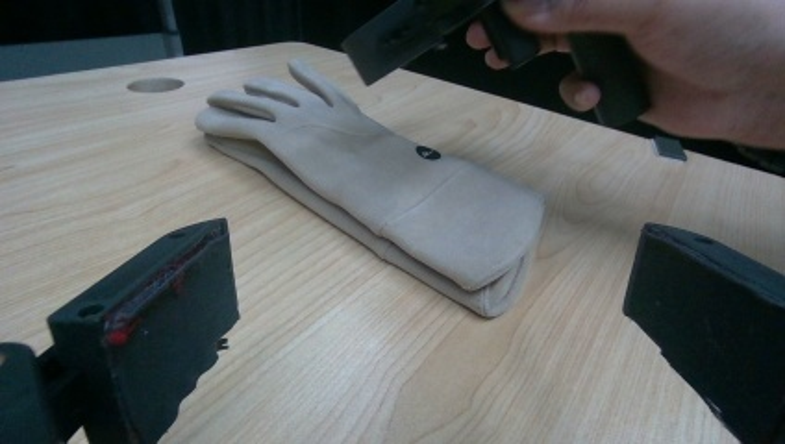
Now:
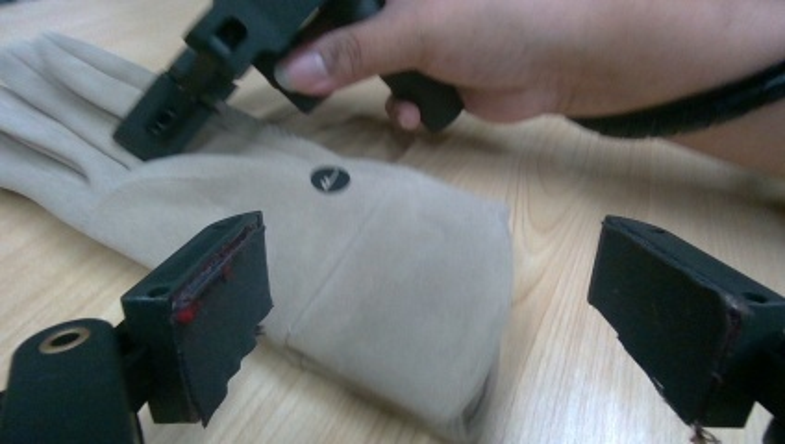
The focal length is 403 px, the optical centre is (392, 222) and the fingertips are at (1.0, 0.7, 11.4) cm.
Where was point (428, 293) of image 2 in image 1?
[479, 224]
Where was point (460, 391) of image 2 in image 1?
[488, 268]
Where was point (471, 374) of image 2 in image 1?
[498, 263]
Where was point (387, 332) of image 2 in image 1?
[448, 242]
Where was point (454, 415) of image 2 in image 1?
[483, 283]
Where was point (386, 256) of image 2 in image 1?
[454, 202]
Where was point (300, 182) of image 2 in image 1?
[409, 149]
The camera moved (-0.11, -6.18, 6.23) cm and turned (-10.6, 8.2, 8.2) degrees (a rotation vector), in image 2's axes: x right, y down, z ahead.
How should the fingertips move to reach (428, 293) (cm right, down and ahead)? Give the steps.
Same point in image 1: (479, 224)
Lens distortion: small
Corrected for the turn = (479, 224) rotated by (10.6, -8.2, -8.2) degrees = (415, 141)
Disparity in y = 141 - 293 = -152 px
Pixels from centre = 141 - 222 = -81 px
Depth = (focal length * move down - pixels from centre * move ahead) / disparity = (403 * (-6.18) - (-81) * 6.23) / (-152) = (-2490.54 - (-504.63)) / (-152) = -1985.91 / (-152) = 13.1 cm
Right of the camera = (x - centre x) * depth / focal length = (428 - 392) * 13.1 / 403 = 1.2 cm
Down from the camera = (y - centre y) * depth / focal length = (293 - 222) * 13.1 / 403 = 2.3 cm
Offset = (right, down, depth) - fingertips = (1.2, 2.3, 13.1) - (1.0, 0.7, 11.4) = (0.2, 1.6, 1.7) cm
Between the fingers? no
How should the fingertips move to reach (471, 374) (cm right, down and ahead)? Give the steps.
Same point in image 1: (498, 263)
Lens distortion: small
Corrected for the turn = (498, 263) rotated by (10.6, -8.2, -8.2) degrees = (438, 177)
Disparity in y = 177 - 374 = -197 px
Pixels from centre = 177 - 222 = -45 px
Depth = (focal length * move down - pixels from centre * move ahead) / disparity = (403 * (-6.18) - (-45) * 6.23) / (-197) = (-2490.54 - (-280.35)) / (-197) = -2210.19 / (-197) = 11.2 cm
Right of the camera = (x - centre x) * depth / focal length = (471 - 392) * 11.2 / 403 = 2.2 cm
Down from the camera = (y - centre y) * depth / focal length = (374 - 222) * 11.2 / 403 = 4.2 cm
Offset = (right, down, depth) - fingertips = (2.2, 4.2, 11.2) - (1.0, 0.7, 11.4) = (1.2, 3.5, -0.2) cm
Between the fingers? no
